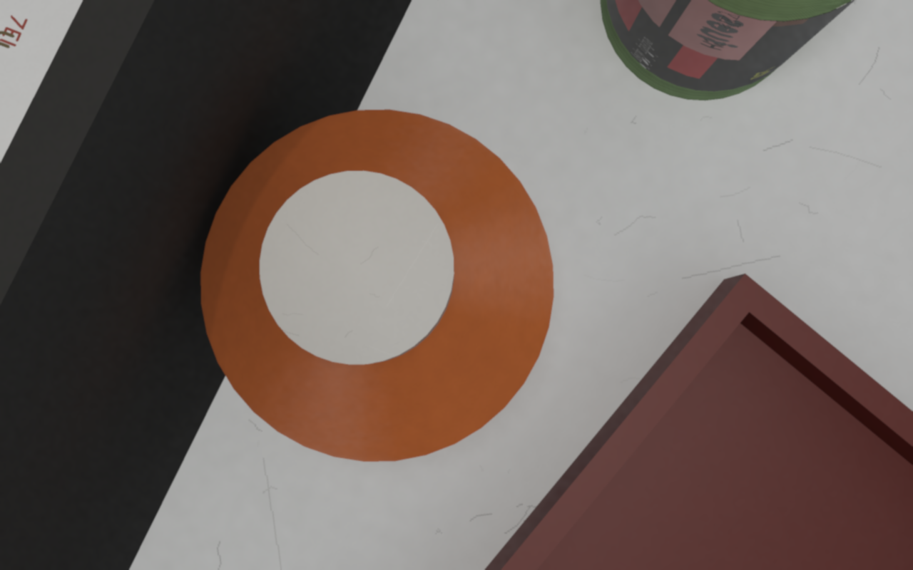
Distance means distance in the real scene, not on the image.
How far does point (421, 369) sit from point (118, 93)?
3.14 inches

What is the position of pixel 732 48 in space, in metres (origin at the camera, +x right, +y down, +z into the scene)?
(0.066, -0.056, 0.339)

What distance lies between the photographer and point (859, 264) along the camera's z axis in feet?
1.331

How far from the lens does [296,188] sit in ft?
0.830

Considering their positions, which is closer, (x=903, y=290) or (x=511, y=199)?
(x=511, y=199)

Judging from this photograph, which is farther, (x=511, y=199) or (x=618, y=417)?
(x=618, y=417)

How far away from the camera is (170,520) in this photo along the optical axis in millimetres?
402

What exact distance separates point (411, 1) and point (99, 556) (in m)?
0.177

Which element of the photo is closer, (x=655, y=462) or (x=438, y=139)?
(x=438, y=139)

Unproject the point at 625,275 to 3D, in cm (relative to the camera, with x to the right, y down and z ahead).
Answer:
(4.8, -0.3, 40.6)

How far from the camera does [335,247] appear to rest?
21.9 cm

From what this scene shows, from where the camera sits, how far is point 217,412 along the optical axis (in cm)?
40.4

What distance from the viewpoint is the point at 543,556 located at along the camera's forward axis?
1.221 feet

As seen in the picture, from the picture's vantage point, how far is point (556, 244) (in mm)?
406

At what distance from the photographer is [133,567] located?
0.402 m

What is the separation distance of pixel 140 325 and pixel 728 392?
0.191 m

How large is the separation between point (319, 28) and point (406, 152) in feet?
0.179
